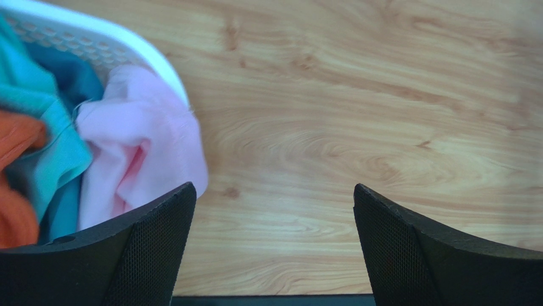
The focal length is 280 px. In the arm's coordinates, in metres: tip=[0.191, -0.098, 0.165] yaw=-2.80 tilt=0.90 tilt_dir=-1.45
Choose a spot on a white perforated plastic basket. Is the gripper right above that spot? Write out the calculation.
White perforated plastic basket: pixel (49, 26)
Where the gripper would land: (236, 171)
Gap right in the image ≈ -0.141 m
Gap up in the image ≈ 0.106 m
Image right, in the arm's axes = (cos(yaw), sin(yaw)) = (cos(-2.80), sin(-2.80)) = (-0.942, -0.335)
Image up, in the arm's axes = (-sin(yaw), cos(yaw)) = (0.335, -0.942)
Move = gap right × image right + gap up × image up = -0.141 × (-0.942, -0.335) + 0.106 × (0.335, -0.942) = (0.168, -0.053) m
Goal = tip + move = (0.191, -0.098) + (0.168, -0.053) = (0.359, -0.151) m
Distance to move = √(0.168² + (-0.053)²) = 0.176 m
Lined up (within 0.02 m)? 0.176 ≥ 0.02, so no
